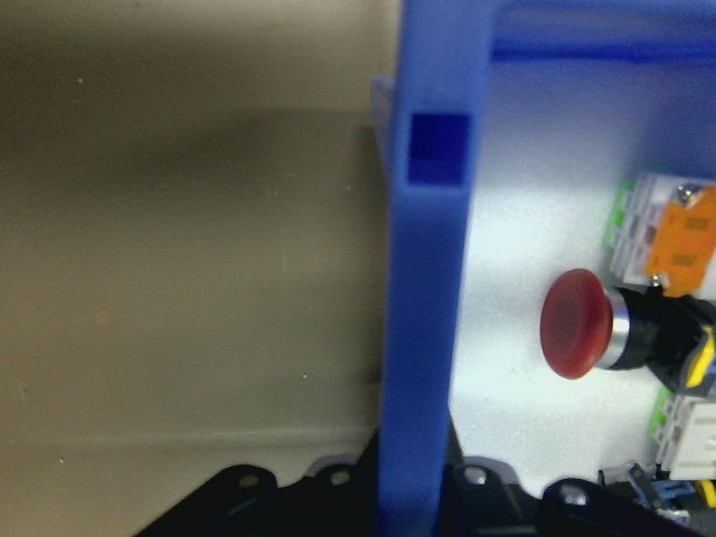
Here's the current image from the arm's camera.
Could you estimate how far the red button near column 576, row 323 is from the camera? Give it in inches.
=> 7.0 inches
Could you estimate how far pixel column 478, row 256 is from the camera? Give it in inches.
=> 7.9 inches
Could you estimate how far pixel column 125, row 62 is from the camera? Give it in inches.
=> 9.3 inches
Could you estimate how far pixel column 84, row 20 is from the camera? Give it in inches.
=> 9.0 inches
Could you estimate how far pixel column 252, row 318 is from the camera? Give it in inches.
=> 10.8 inches
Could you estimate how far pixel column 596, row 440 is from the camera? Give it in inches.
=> 8.8 inches
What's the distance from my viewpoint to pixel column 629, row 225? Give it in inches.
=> 7.1 inches
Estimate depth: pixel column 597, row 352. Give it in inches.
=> 6.8 inches
